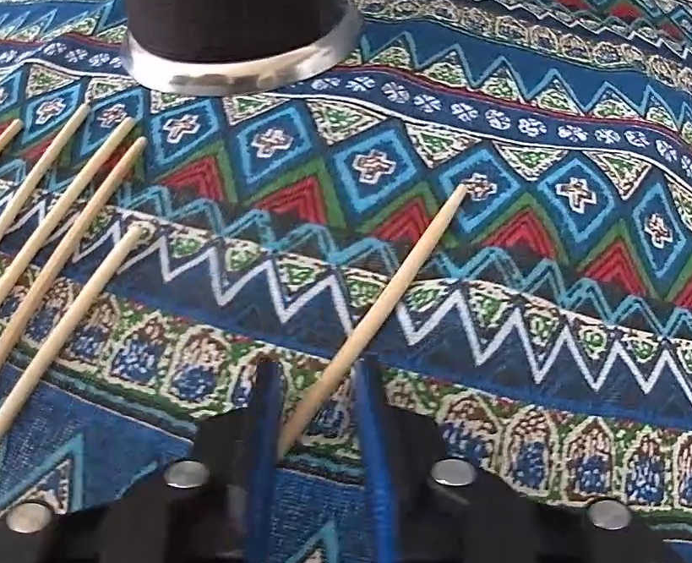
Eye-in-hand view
I need to know which of the spot at pixel [332, 409] and the spot at pixel [273, 35] is farther from the camera.
Answer:
It would be the spot at pixel [273, 35].
What distance is the spot at pixel [605, 456] from the camera at?
Answer:
It's 122 mm away.
What's the spatial distance between the spot at pixel [332, 409] and the spot at pixel [520, 532]?
Answer:
70 mm or so.
How big is the depth gap between the spot at pixel [663, 345] and the spot at pixel [520, 532]?
Answer:
Roughly 75 mm.
